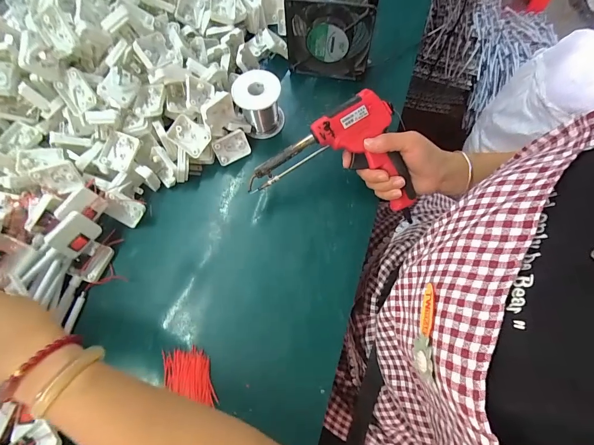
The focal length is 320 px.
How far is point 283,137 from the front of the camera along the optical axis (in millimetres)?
482

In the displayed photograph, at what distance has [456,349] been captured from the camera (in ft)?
0.66

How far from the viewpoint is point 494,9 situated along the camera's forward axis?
2.985 feet

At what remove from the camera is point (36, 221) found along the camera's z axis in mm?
359

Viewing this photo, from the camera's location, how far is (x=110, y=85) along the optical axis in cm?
39.7

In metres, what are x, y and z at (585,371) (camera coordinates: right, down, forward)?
(0.135, 0.070, 0.148)

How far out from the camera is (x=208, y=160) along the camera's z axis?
0.46 metres

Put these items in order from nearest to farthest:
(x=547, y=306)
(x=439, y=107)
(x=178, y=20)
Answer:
(x=547, y=306), (x=178, y=20), (x=439, y=107)

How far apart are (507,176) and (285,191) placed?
27.2cm

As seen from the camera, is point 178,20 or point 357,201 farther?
point 178,20

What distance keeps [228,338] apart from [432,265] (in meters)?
0.24

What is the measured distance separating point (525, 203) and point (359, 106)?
0.701 feet

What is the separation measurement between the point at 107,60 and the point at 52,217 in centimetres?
21.0

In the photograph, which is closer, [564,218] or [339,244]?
[564,218]

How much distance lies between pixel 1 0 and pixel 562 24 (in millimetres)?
1954

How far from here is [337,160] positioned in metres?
0.45

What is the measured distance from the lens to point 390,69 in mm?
507

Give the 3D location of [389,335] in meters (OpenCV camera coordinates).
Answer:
(0.097, 0.118, 0.334)

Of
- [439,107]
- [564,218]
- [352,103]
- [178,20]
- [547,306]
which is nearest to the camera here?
[547,306]

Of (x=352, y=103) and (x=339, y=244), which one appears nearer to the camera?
(x=352, y=103)

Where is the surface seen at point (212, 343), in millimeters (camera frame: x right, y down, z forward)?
(-99, 142, 374)

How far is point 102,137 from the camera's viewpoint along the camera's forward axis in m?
0.42

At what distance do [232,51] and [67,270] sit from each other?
399mm
